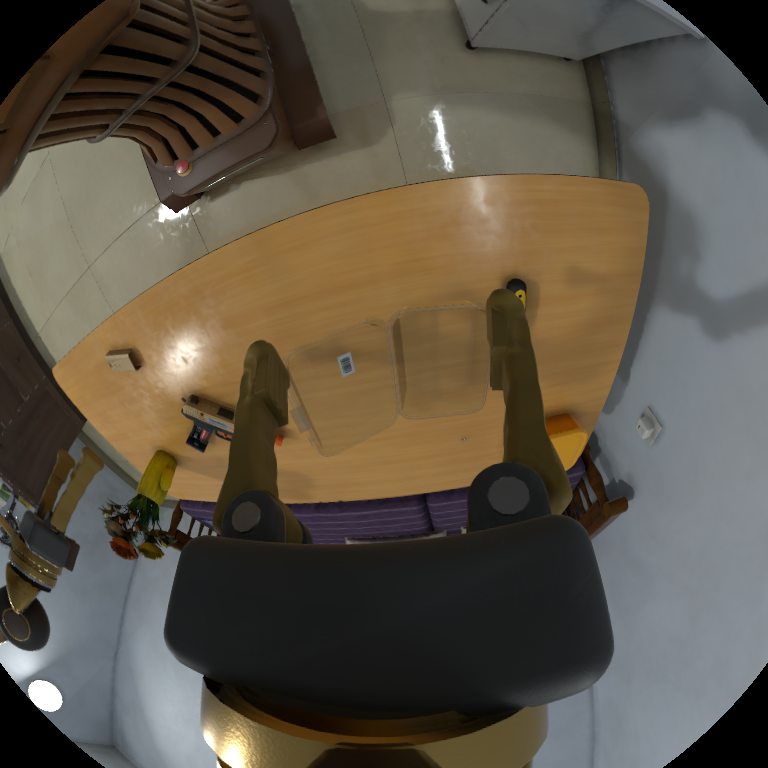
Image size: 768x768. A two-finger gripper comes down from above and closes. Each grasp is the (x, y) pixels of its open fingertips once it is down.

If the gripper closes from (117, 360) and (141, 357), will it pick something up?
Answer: No

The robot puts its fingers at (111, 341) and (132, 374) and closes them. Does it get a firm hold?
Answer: Yes

